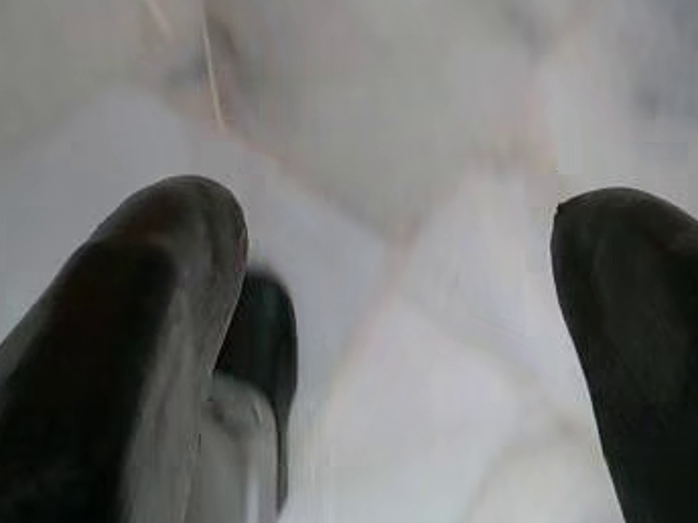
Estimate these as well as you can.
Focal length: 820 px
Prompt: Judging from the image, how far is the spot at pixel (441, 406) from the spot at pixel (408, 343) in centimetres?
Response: The segment joining the spot at pixel (441, 406) and the spot at pixel (408, 343) has a length of 5.7 cm.

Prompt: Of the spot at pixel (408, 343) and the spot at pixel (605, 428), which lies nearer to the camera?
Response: Weighing the spot at pixel (408, 343) against the spot at pixel (605, 428) for camera distance, the nearer is the spot at pixel (605, 428).

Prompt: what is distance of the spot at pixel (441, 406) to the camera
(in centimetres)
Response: The spot at pixel (441, 406) sits 66.8 cm from the camera.

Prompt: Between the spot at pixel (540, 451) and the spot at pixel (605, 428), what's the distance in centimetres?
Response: The direct distance between the spot at pixel (540, 451) and the spot at pixel (605, 428) works out to 62.5 cm.

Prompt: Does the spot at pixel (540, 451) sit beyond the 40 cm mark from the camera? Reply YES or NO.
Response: YES

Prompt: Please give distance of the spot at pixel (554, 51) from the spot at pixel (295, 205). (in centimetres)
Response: The straight-line distance between the spot at pixel (554, 51) and the spot at pixel (295, 205) is 24.6 cm.

